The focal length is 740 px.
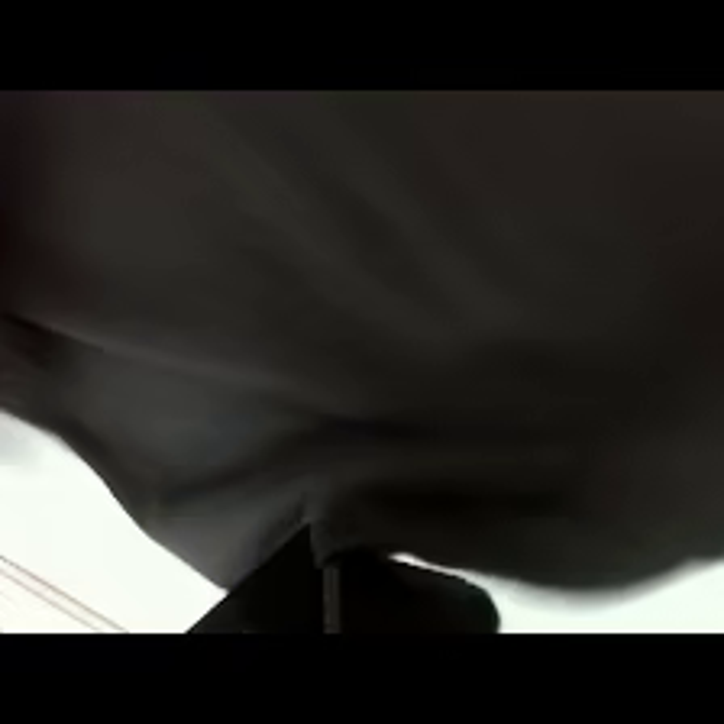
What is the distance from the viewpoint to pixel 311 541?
0.589 feet

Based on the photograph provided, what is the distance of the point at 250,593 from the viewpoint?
0.147m
